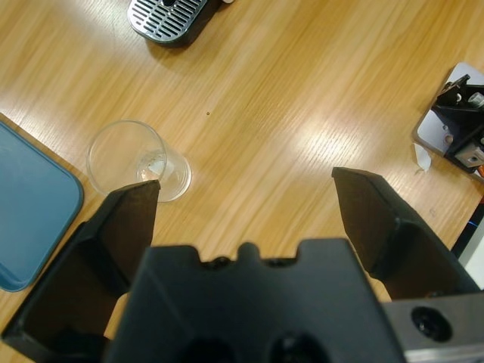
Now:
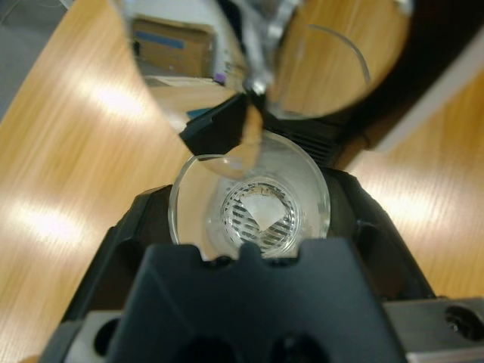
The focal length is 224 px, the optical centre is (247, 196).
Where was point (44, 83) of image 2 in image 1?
out of view
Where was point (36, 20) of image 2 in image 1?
out of view
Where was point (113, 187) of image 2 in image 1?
out of view
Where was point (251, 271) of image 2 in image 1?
on the gripper
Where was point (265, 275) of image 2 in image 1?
on the gripper
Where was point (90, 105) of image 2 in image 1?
out of view
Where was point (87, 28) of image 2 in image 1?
out of view
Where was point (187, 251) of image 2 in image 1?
on the gripper
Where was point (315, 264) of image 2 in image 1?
on the gripper
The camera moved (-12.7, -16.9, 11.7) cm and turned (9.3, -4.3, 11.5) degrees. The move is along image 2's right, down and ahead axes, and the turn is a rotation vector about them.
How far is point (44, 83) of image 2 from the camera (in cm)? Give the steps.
Same point in image 1: out of view, so can't triangulate
Estimated depth ≈ 28.0 cm
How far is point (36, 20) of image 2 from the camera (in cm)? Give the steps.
Same point in image 1: out of view, so can't triangulate
Estimated depth ≈ 142.6 cm
